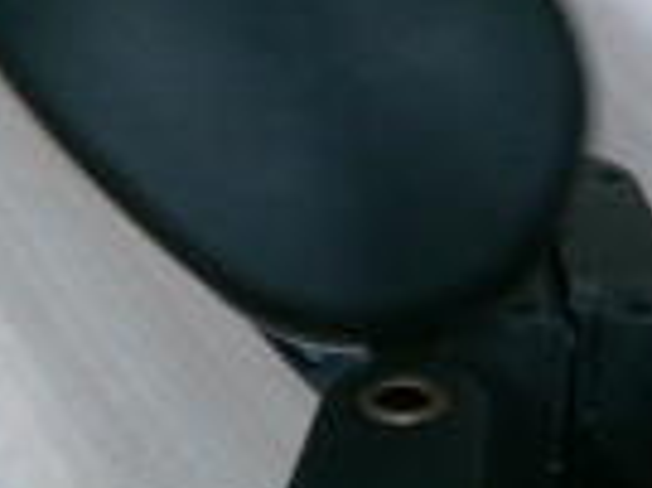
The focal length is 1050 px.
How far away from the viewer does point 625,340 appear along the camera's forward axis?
0.078 meters

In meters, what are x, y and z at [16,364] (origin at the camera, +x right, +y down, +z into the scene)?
(-0.048, 0.019, 0.172)

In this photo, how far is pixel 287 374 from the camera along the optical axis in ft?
0.540

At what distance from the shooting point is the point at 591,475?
81mm

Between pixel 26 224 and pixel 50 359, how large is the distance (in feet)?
0.073

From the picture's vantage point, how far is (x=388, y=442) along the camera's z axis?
7.0 centimetres

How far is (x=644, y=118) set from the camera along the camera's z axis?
0.162 metres

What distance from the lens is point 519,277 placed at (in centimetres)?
9.2

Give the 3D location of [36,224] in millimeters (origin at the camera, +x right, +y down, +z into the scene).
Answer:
(-46, -3, 174)

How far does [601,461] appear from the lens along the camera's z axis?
8.0 centimetres

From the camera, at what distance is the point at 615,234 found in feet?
0.304

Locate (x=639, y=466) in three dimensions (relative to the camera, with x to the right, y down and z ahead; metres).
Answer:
(0.024, 0.017, 0.080)

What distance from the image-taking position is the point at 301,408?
0.164 meters
